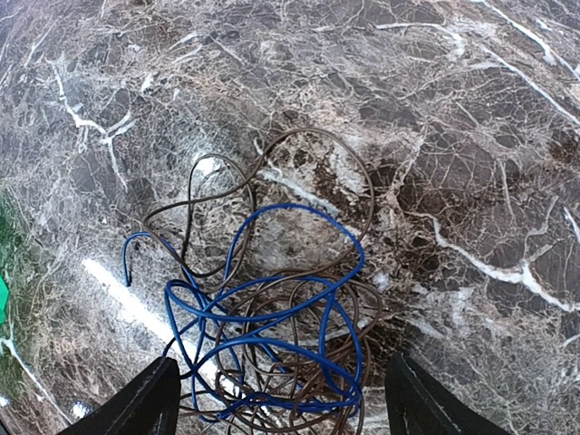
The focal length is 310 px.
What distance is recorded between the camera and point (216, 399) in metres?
0.151

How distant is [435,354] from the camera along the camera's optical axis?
131 millimetres

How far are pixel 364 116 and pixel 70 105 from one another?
235mm

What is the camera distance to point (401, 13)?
0.159 metres

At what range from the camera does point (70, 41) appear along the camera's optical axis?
23.2 cm

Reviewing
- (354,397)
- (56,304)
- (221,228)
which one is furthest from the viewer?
(56,304)

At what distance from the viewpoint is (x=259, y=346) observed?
0.149 metres

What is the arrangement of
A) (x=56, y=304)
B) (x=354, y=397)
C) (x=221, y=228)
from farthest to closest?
(x=56, y=304), (x=221, y=228), (x=354, y=397)

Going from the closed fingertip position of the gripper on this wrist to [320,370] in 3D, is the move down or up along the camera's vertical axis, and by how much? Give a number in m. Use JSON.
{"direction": "down", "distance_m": 0.020}

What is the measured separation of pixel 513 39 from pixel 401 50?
0.085 metres

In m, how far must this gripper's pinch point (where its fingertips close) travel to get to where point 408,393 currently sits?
0.041

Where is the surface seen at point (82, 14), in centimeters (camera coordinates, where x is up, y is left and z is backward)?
(21.9, 21.4, -23.6)

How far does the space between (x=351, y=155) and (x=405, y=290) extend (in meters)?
0.073

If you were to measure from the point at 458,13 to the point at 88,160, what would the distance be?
0.278 m

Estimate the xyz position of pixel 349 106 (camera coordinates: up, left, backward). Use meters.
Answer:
(0.060, -0.037, -0.158)

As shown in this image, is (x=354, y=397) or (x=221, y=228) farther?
(x=221, y=228)

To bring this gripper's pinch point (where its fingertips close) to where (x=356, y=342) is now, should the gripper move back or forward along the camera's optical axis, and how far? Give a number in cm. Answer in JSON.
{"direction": "forward", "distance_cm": 3.8}

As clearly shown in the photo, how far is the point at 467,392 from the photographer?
0.123 m

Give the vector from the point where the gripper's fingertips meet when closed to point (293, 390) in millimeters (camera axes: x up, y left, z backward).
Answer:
(-35, -6, -48)

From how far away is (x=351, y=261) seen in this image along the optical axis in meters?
0.147

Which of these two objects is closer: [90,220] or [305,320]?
[305,320]

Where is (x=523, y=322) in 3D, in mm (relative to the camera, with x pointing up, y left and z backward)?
(-54, -126, -122)

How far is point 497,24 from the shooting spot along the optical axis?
14.4cm

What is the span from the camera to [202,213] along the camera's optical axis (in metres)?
0.168

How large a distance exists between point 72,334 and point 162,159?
14.3 centimetres

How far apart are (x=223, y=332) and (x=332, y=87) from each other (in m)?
0.146
